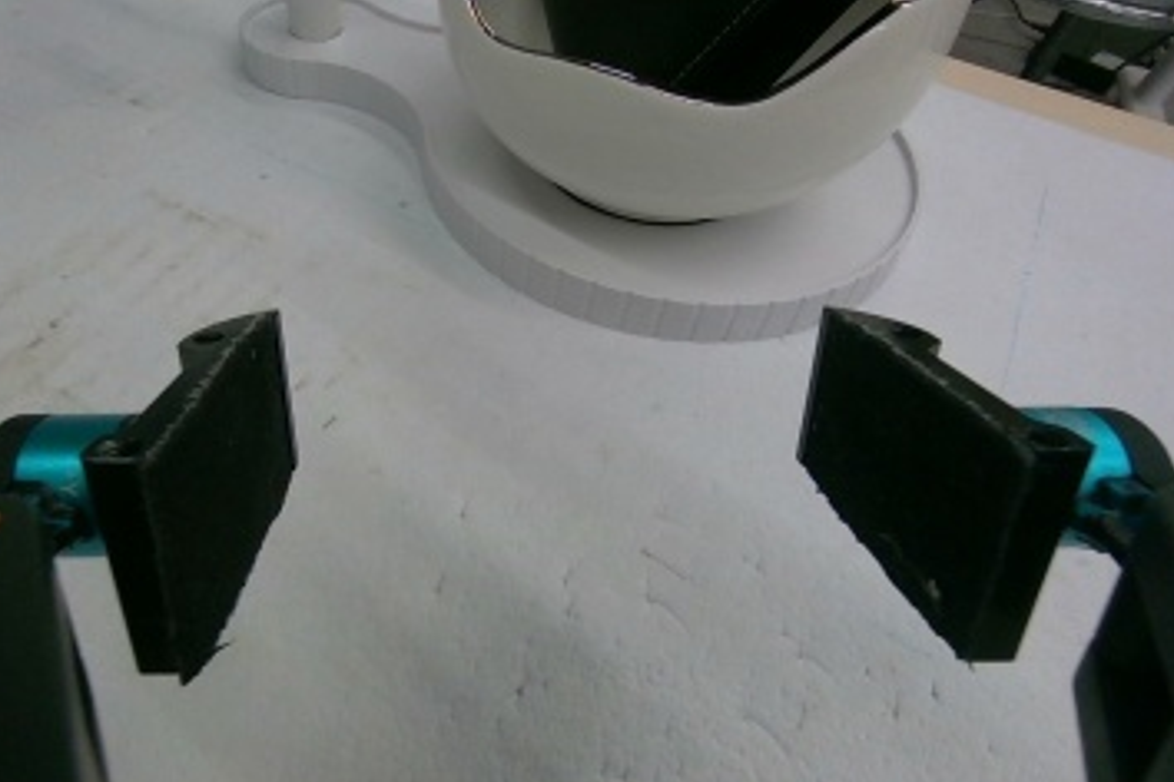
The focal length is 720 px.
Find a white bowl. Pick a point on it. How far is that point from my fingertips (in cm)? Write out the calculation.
Where the fingertips would meet: pixel (547, 435), depth: about 11.2 cm
White bowl: pixel (684, 111), depth: about 15.5 cm
Forward = object depth - fingertip depth = 15.5 - 11.2 = 4.3 cm
Right of the fingertips: about 3.3 cm
Down from the fingertips: about -6.8 cm
Distance = sqrt(forward^2 + right^2 + down^2) = sqrt(4.3^2 + 3.3^2 + (-6.8)^2) = 8.7 cm
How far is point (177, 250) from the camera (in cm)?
21.9
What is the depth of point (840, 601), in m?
0.161
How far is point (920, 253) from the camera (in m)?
0.235
